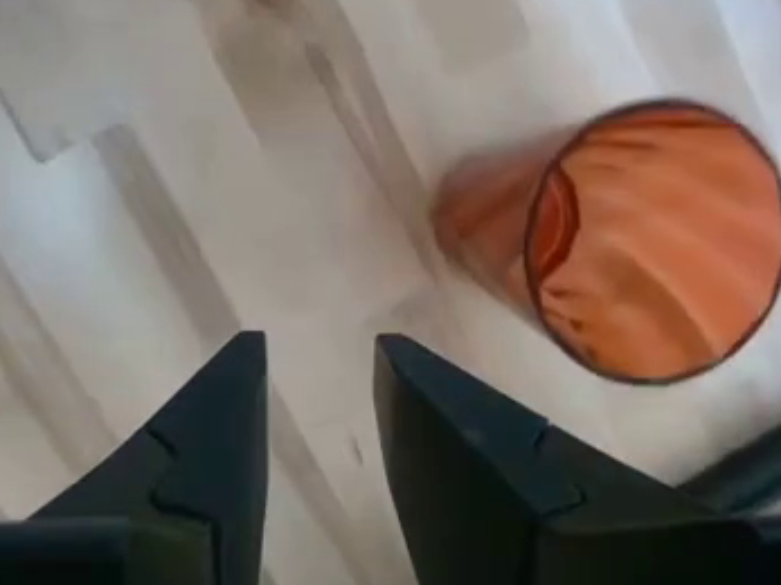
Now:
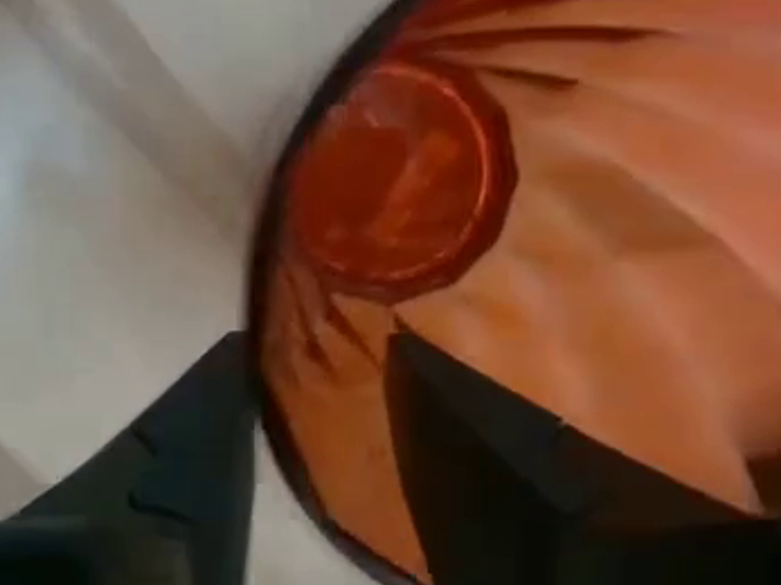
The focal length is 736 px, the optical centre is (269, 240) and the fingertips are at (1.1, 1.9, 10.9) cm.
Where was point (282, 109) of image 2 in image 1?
[456, 172]
